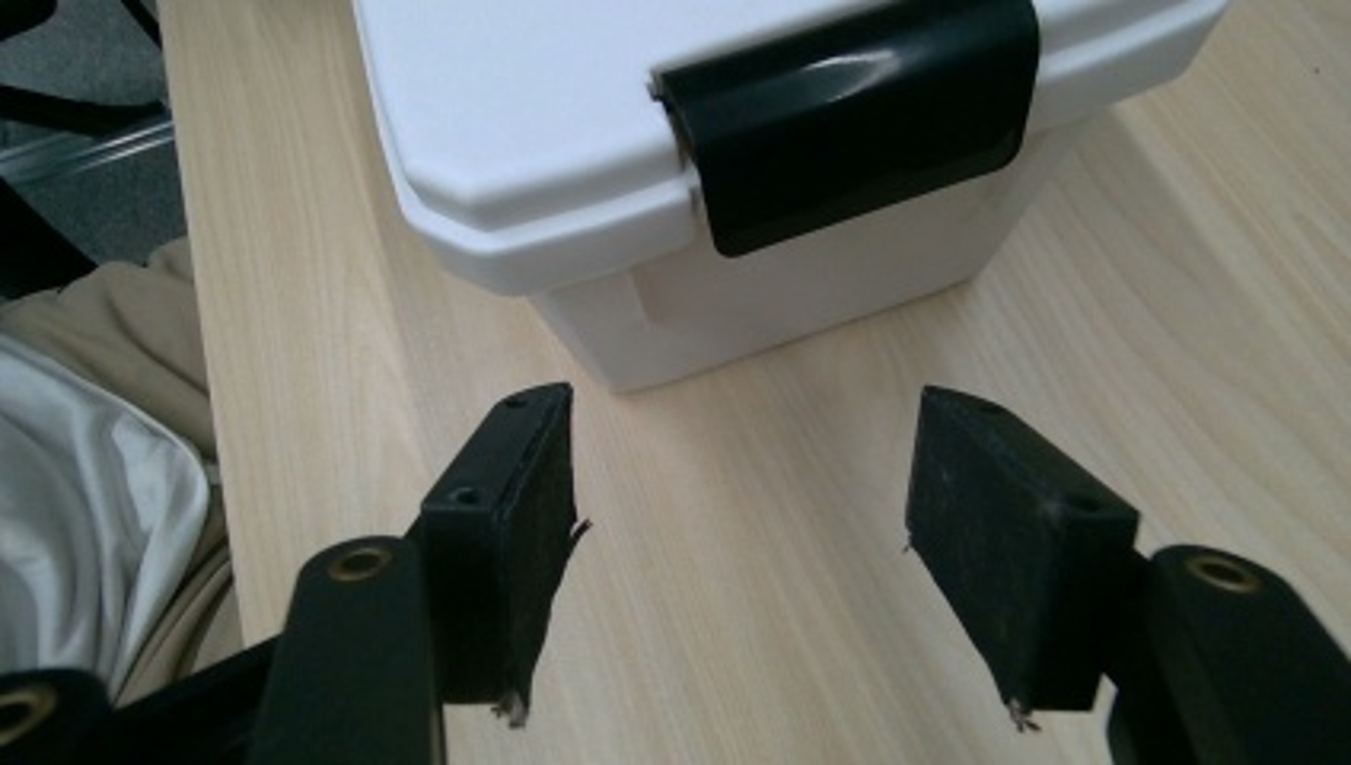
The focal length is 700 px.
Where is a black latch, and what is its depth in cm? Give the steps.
Location: (861, 113)
Opposite edges: (696, 165), (1037, 51)
Apparent size = √((1037 − 696)² + (165 − 51)²) = 360 px
Physical size ≈ 6.8 cm
Distance from the camera = focal length × physical size ÷ apparent size = 700 × 6.8 ÷ 360 = 13.2 cm
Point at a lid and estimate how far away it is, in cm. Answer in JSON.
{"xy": [546, 183], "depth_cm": 12.9}
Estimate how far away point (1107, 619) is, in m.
0.071
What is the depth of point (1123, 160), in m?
0.277
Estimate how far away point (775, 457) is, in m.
0.253
